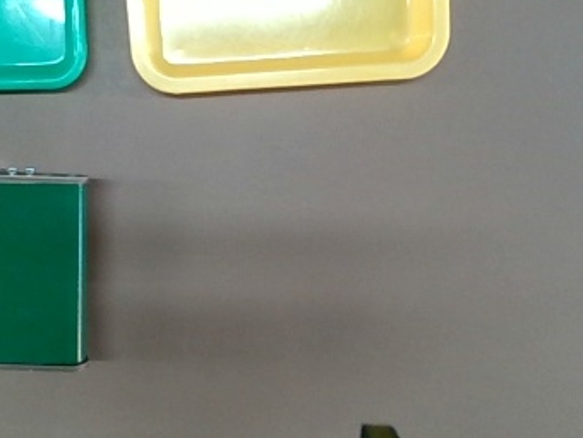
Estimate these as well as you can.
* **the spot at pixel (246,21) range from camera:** 57 cm.
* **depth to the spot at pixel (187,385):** 61 cm.
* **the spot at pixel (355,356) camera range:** 63 cm.
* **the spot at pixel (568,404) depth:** 66 cm.
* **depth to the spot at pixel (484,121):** 60 cm.
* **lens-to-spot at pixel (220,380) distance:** 62 cm.
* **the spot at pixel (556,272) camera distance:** 64 cm.
